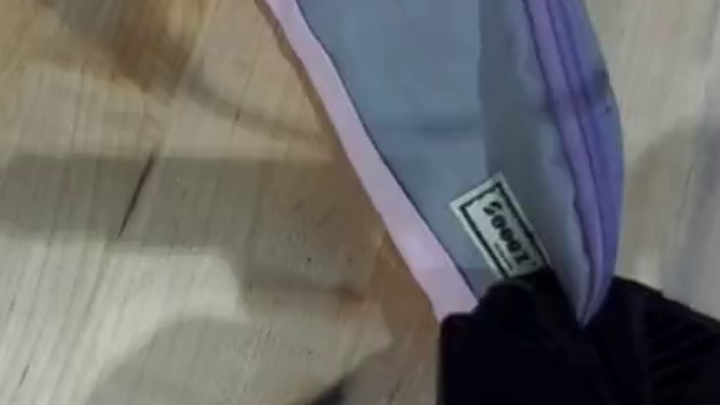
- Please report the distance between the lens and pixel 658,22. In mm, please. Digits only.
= 296
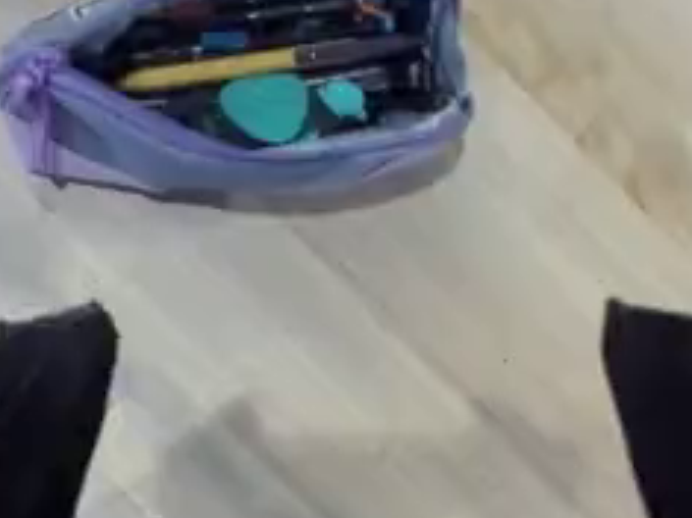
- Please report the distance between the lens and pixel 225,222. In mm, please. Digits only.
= 532
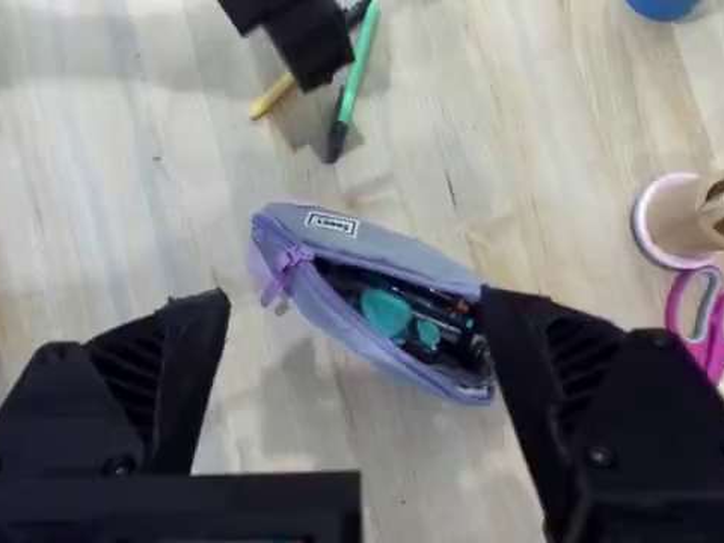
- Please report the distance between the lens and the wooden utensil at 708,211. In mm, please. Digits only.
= 404
